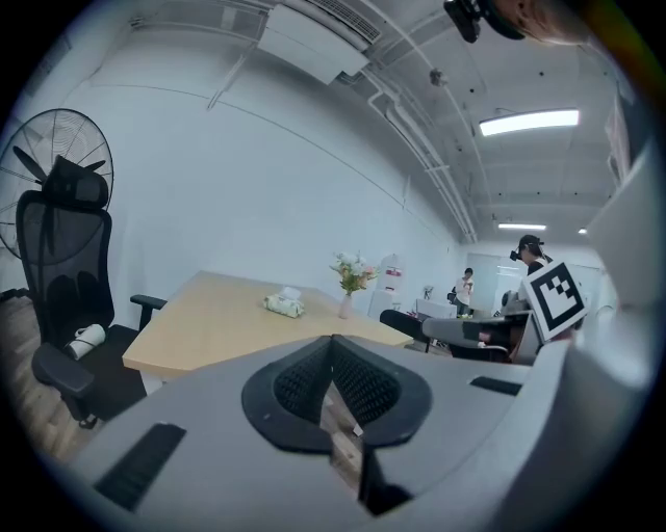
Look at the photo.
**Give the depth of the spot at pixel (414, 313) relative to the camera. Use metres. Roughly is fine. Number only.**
2.7

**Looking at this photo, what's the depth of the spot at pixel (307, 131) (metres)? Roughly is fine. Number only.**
1.3

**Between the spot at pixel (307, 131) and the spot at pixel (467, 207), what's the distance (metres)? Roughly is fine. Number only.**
4.2

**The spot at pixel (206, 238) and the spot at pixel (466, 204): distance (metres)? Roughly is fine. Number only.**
5.0

